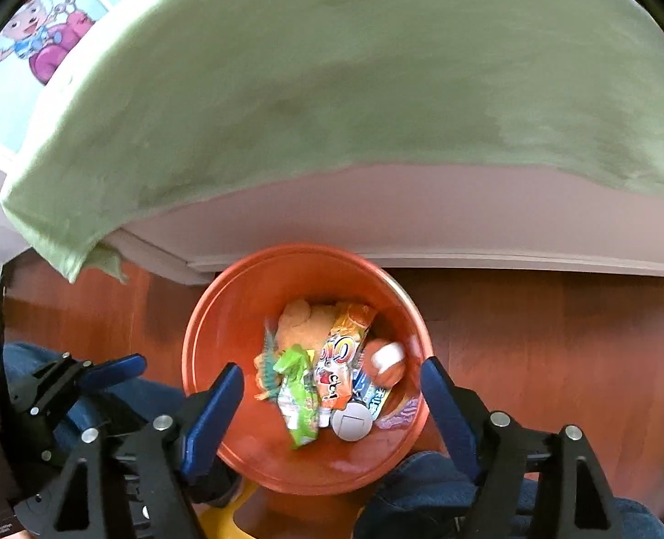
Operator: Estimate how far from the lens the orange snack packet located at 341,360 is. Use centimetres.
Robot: 31.5 cm
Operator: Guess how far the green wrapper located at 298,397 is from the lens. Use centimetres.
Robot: 30.7 cm
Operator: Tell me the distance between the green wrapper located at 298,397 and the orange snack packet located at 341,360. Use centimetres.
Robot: 6.9 cm
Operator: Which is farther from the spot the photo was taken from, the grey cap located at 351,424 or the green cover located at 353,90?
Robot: The grey cap
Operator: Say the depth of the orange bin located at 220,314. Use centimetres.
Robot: 27.6 cm
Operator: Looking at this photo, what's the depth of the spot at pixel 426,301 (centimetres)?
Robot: 46.6 cm
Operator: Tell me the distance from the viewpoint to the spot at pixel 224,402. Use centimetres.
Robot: 8.7 cm
